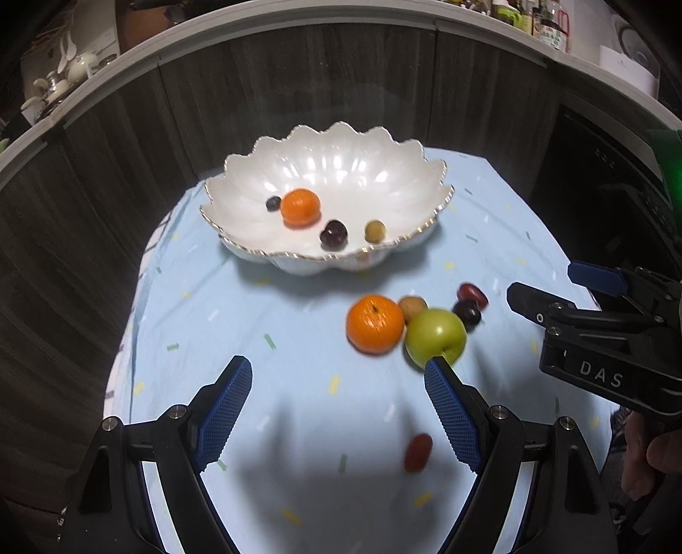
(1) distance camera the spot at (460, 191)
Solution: 0.34 m
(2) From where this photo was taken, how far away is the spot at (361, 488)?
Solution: 0.14 m
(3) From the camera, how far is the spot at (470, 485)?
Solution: 0.13 m
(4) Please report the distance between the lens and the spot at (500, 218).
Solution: 0.30 m
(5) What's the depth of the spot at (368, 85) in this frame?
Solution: 0.43 m
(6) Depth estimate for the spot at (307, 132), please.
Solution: 0.35 m
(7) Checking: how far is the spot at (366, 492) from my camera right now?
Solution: 0.14 m
